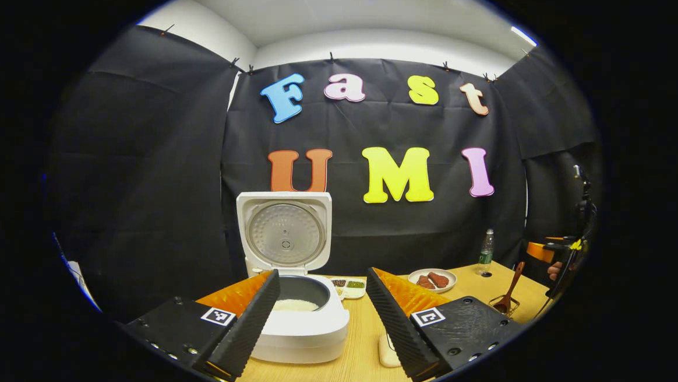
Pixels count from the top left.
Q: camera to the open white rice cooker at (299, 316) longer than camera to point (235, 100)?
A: no
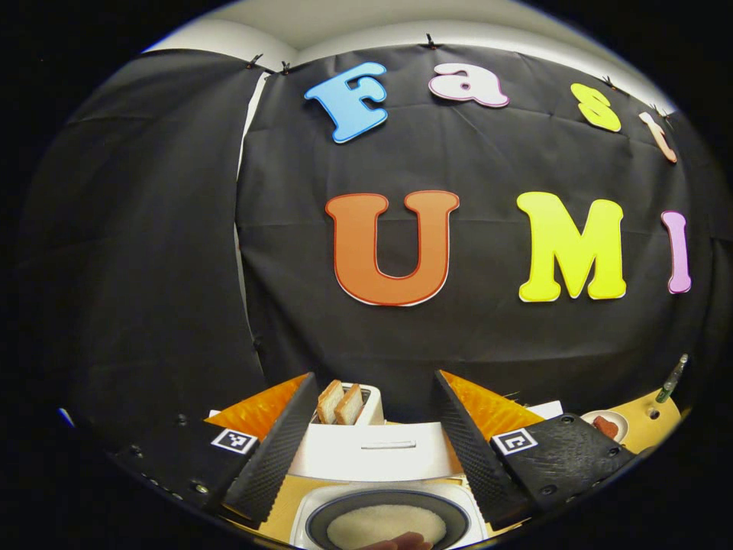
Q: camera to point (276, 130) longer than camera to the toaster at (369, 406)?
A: yes
